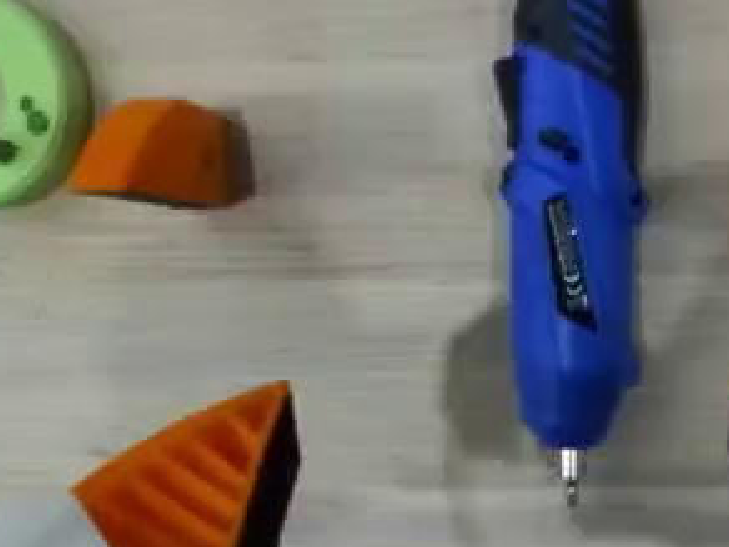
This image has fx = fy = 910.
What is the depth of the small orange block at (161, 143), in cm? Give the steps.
Real span ≈ 3.8 cm
Edges: (161, 101), (161, 203)
Span in the image = 203 − 101 = 102 px
Distance from the camera = focal length × real span / span in the image = 910 × 3.8 / 102 = 33.9 cm
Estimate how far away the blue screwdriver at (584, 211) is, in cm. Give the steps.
Real span ≈ 5.1 cm
Edges: (510, 214), (644, 210)
Span in the image = √((644 − 510)² + (214 − 210)²) = 134 px
Distance from the camera = focal length × real span / span in the image = 910 × 5.1 / 134 = 34.6 cm
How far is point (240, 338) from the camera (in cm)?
39.3
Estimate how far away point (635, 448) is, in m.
0.379
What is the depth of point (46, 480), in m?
0.410
